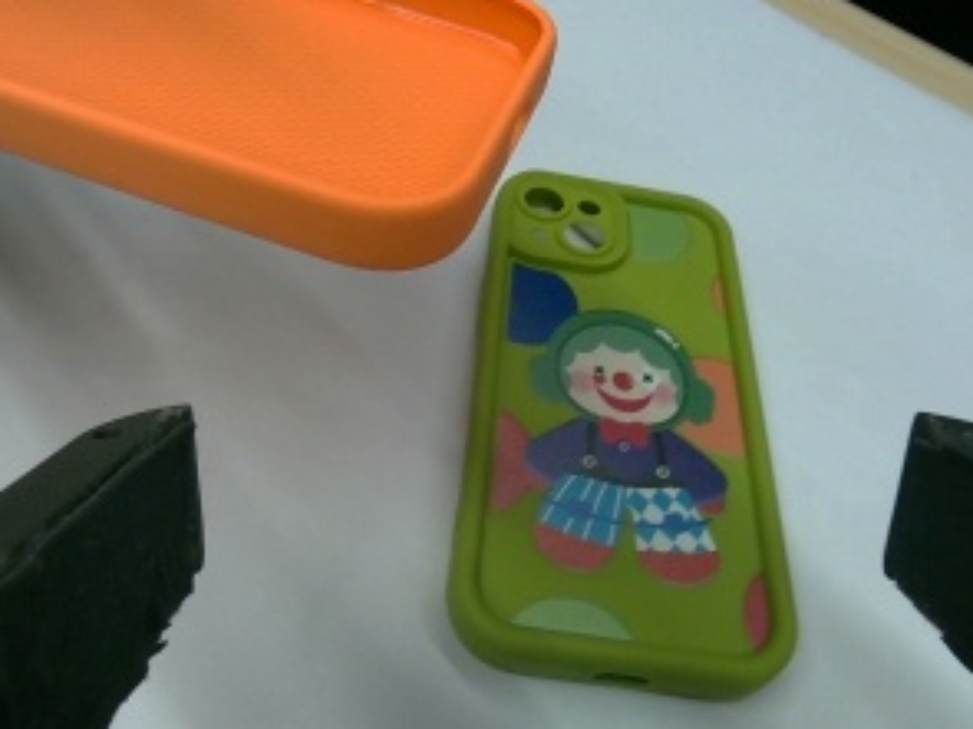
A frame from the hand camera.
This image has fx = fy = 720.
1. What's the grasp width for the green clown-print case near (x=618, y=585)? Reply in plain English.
About 7.3 cm, judging by the image.
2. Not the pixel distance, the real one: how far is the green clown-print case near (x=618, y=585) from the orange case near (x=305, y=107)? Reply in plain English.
They're about 11.3 cm apart.
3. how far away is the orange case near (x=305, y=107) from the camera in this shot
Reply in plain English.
About 12.2 cm from the camera.
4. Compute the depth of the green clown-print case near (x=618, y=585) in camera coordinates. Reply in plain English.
It's roughly 15.4 cm from the lens.
